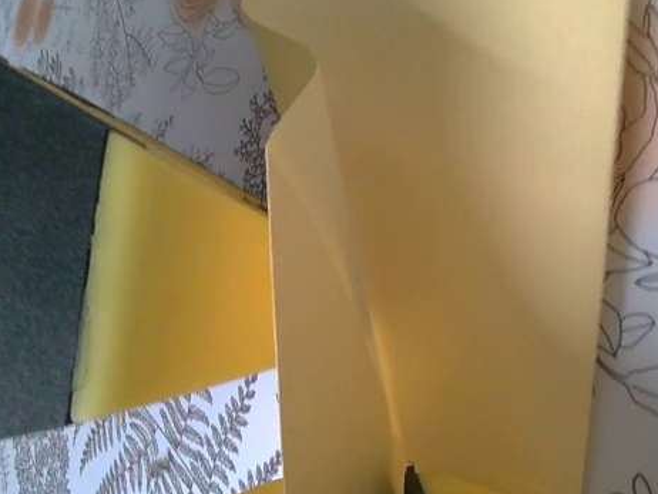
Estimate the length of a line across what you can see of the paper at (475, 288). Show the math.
True size ≈ 5.0 cm
Opposite edges: (274, 288), (601, 288)
Apparent size = 601 - 274 = 327 px
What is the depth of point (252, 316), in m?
0.079
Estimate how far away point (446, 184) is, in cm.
10.0
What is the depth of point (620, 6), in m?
0.085
